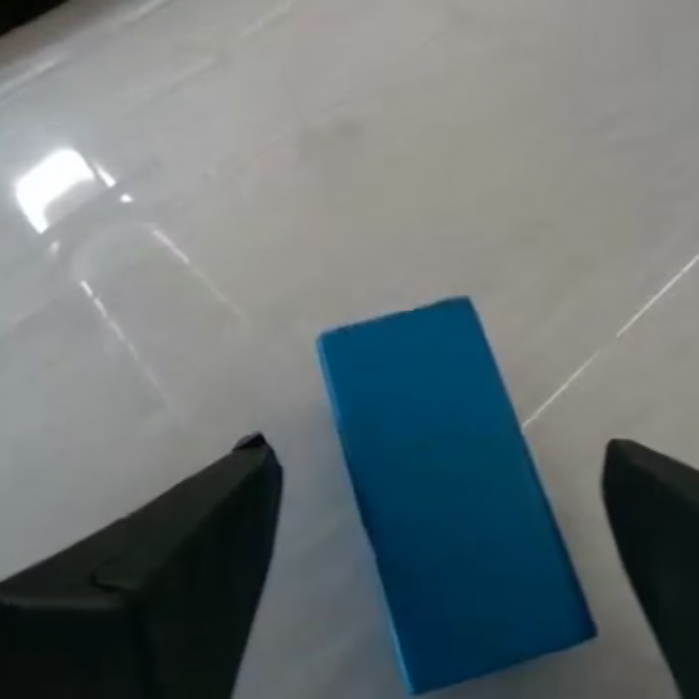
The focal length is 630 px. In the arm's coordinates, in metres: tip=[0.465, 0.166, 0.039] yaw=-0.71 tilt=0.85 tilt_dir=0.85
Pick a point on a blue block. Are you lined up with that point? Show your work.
Blue block: pixel (488, 610)
Spot straight below the gripper: (445, 465)
Offset right in the image: about 0.004 m
Offset up in the image: about -0.026 m
Image right, in the arm's axes = (cos(yaw), sin(yaw)) = (cos(-0.71), sin(-0.71)) = (0.758, -0.652)
Image up, in the arm's axes = (-sin(yaw), cos(yaw)) = (0.652, 0.758)
Move = offset right * image right + offset up * image up = 0.004 * (0.758, -0.652) + (-0.026) * (0.652, 0.758) = (-0.014, -0.022) m
New position = tip + move = (0.465, 0.166) + (-0.014, -0.022) = (0.451, 0.144) m
Distance to move = sqrt((-0.014)^2 + (-0.022)^2) = 0.026 m
Lined up (within 0.02 m)? 0.026 >= 0.02, so no
